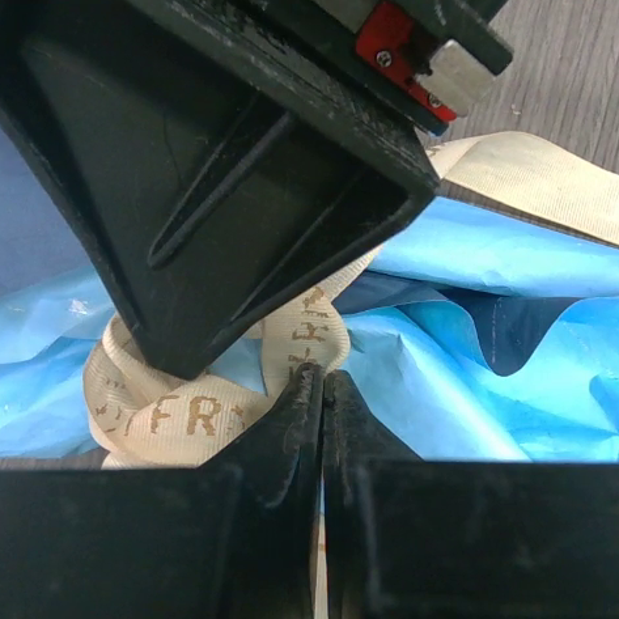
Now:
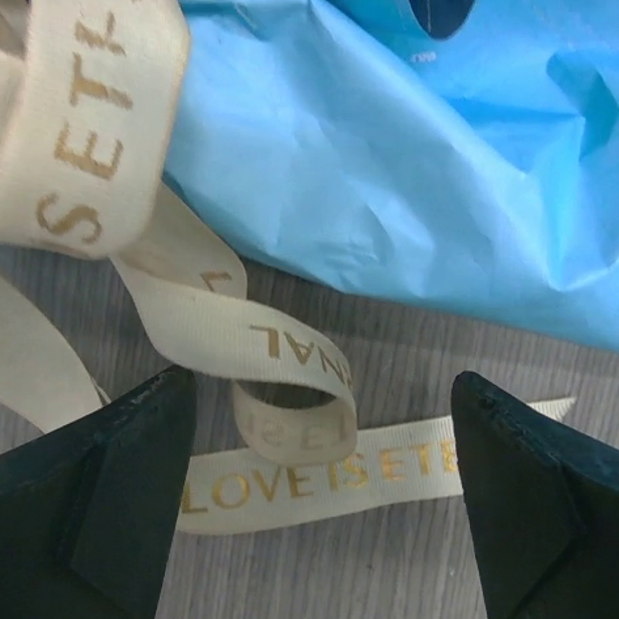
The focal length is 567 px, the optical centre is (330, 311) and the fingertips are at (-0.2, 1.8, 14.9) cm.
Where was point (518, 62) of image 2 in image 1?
[565, 378]
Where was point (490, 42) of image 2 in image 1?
[542, 363]
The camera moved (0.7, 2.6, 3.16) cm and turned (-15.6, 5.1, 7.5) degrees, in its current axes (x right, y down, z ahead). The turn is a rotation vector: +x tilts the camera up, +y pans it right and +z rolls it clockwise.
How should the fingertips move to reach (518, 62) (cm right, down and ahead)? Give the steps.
Same point in image 1: (565, 378)
Lens distortion: small
With the camera's turn undone = (565, 378) rotated by (15.6, -5.1, -7.5) degrees = (507, 196)
Disparity in y = 196 - 62 = 134 px
Pixels from centre = 196 - 311 = -115 px
Depth = (focal length * move down - pixels from centre * move ahead) / disparity = (567 * 2.6 - (-115) * 3.16) / 134 = (1474.2 - (-363.4)) / 134 = 1837.6 / 134 = 13.7 cm
Right of the camera = (x - centre x) * depth / focal length = (518 - 330) * 13.7 / 567 = 4.5 cm
Down from the camera = (y - centre y) * depth / focal length = (62 - 311) * 13.7 / 567 = -6.0 cm
Offset = (right, down, depth) - fingertips = (4.5, -6.0, 13.7) - (-0.2, 1.8, 14.9) = (4.7, -7.8, -1.2) cm
Between the fingers? no
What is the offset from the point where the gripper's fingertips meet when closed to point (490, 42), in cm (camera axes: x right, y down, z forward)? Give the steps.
Same point in image 1: (542, 363)
Lens distortion: small
With the camera's turn undone = (542, 363) rotated by (15.6, -5.1, -7.5) degrees = (484, 184)
Disparity in y = 184 - 42 = 142 px
Pixels from centre = 184 - 311 = -127 px
Depth = (focal length * move down - pixels from centre * move ahead) / disparity = (567 * 2.6 - (-127) * 3.16) / 142 = (1474.2 - (-401.32)) / 142 = 1875.52 / 142 = 13.2 cm
Right of the camera = (x - centre x) * depth / focal length = (490 - 330) * 13.2 / 567 = 3.7 cm
Down from the camera = (y - centre y) * depth / focal length = (42 - 311) * 13.2 / 567 = -6.3 cm
Offset = (right, down, depth) - fingertips = (3.7, -6.3, 13.2) - (-0.2, 1.8, 14.9) = (3.9, -8.1, -1.7) cm
Between the fingers? no
